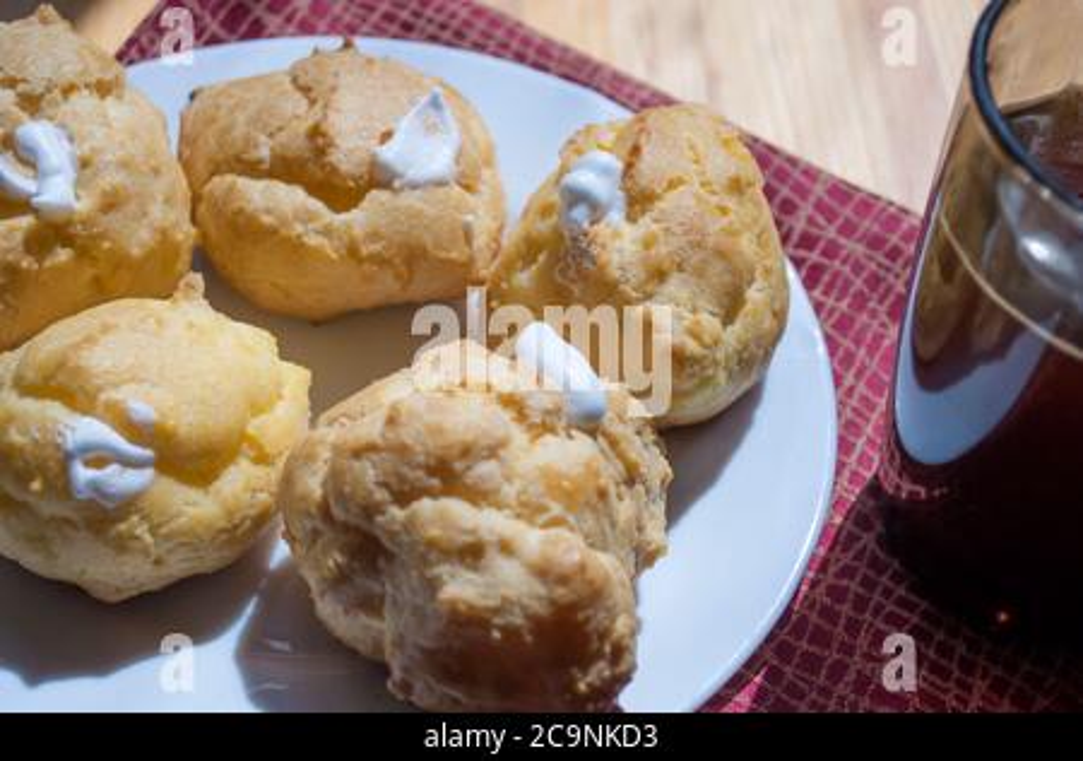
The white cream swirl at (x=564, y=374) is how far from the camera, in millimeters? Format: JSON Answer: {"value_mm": 355}
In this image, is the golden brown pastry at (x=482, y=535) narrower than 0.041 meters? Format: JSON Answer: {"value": false}
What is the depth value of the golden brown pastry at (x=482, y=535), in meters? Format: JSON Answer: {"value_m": 0.331}
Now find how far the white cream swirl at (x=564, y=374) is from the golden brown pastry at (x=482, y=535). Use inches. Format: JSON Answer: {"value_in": 1.5}
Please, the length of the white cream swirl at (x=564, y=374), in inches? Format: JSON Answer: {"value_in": 0.8}
